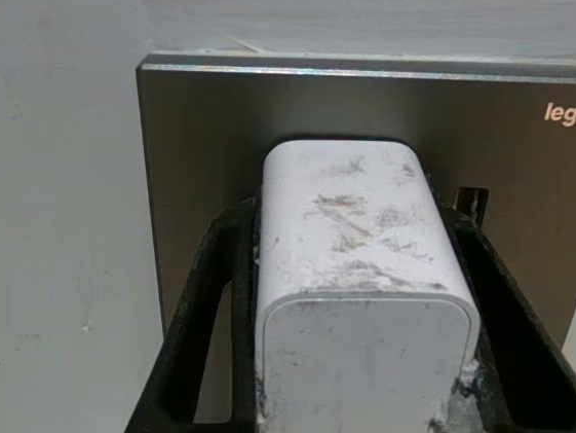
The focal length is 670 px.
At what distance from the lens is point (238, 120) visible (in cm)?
11.8

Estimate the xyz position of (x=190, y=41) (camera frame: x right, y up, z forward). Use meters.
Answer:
(-0.017, 0.031, 0.120)

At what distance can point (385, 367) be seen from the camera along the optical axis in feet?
0.297

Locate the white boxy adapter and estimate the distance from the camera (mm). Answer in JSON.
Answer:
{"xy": [360, 304], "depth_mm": 86}

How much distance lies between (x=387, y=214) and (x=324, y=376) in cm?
2.6

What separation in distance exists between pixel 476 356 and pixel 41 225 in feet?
0.309

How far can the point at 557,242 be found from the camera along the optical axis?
0.129m

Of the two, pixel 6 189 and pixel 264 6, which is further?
pixel 6 189

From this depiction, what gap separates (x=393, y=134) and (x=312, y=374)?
4.8cm

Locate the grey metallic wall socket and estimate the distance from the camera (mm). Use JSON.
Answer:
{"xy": [552, 172], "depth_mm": 121}

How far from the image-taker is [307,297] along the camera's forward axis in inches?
3.37

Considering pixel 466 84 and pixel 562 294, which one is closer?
pixel 466 84

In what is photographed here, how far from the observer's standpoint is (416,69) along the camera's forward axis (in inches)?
4.52

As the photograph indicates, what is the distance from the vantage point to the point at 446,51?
4.69 inches

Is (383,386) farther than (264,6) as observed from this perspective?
No

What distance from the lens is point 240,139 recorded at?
0.395 ft

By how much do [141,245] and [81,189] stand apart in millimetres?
17

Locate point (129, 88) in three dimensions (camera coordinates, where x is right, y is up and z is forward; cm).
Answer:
(-2.9, 2.3, 12.4)

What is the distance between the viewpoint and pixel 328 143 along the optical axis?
0.384 ft
